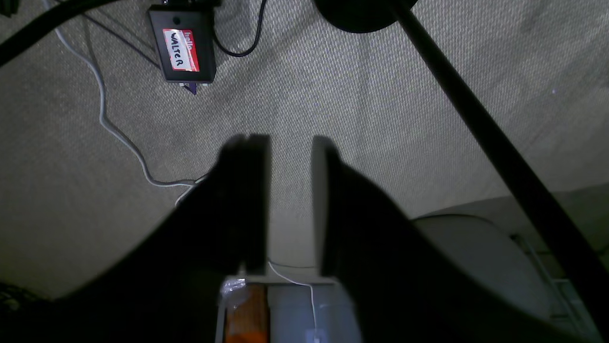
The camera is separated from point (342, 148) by 900 millimetres.
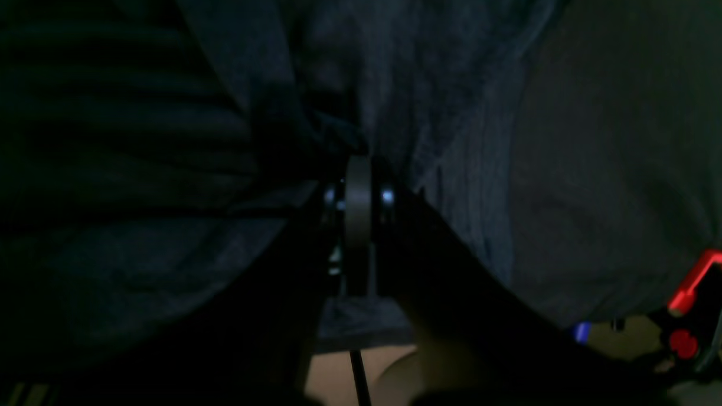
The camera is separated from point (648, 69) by 156 millimetres.
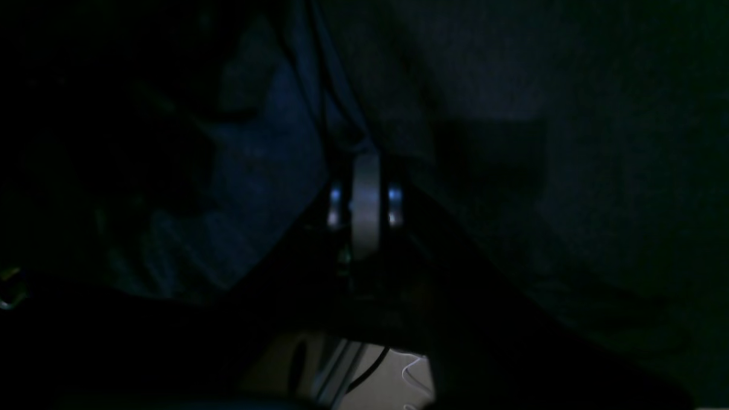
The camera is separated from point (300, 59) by 132 millimetres.
